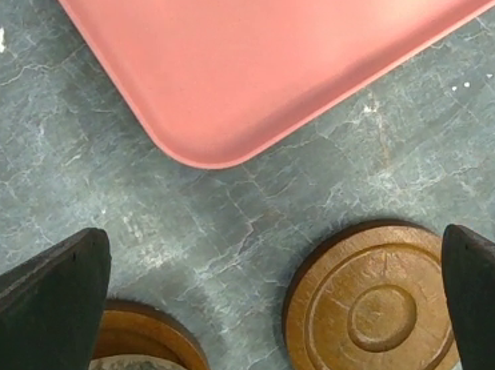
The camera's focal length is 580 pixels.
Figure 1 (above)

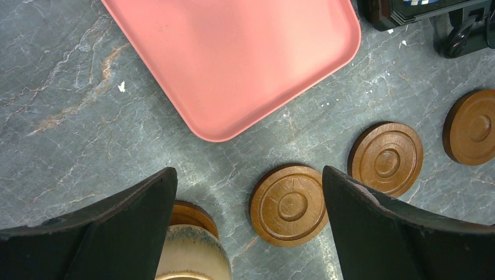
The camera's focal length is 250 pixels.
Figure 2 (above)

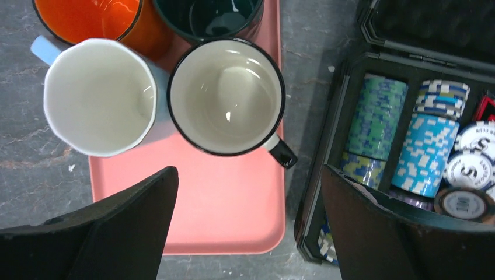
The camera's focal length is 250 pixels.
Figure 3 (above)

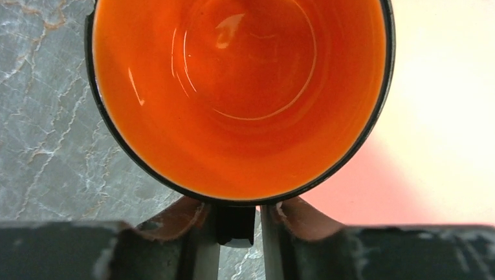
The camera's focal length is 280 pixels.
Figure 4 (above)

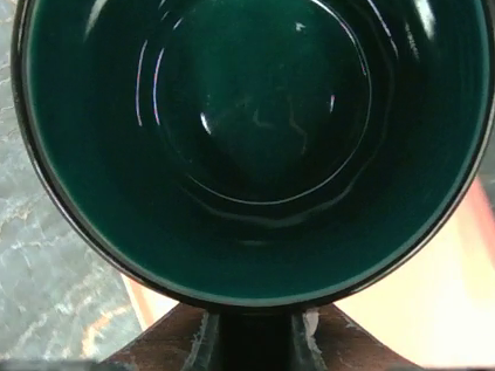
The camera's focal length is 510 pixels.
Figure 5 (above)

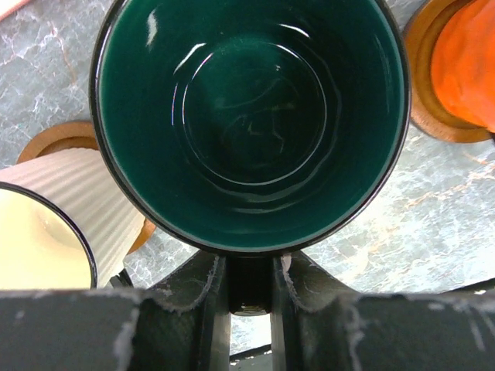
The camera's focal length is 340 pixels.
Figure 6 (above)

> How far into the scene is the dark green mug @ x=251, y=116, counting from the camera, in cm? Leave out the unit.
12.9
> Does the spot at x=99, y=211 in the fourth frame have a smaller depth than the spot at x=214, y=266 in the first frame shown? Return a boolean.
True
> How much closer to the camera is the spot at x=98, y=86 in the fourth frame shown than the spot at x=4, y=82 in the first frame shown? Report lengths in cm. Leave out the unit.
18.2
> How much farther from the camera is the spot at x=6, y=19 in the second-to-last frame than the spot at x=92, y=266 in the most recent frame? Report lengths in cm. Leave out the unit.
19.2
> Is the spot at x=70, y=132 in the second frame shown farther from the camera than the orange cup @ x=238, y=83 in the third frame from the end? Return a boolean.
True
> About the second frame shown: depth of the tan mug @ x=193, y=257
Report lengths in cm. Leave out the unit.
21.7
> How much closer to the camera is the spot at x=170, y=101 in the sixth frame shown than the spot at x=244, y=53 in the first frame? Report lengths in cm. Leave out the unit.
15.5
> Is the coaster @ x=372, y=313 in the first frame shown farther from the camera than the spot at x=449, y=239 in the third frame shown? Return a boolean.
True
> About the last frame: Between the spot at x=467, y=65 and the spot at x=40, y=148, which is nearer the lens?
spot at x=467, y=65
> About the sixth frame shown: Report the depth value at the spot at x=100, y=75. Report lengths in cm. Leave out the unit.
8.7
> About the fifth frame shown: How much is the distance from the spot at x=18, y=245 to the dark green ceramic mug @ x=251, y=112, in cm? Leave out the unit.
27.5
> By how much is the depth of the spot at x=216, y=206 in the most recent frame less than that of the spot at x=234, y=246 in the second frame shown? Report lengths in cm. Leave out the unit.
20.4
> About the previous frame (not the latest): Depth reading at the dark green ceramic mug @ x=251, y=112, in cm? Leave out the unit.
13.0
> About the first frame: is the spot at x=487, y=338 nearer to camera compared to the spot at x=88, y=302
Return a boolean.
True
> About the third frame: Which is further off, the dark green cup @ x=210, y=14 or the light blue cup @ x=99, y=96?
dark green cup
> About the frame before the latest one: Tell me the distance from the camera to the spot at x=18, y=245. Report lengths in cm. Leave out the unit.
34.8
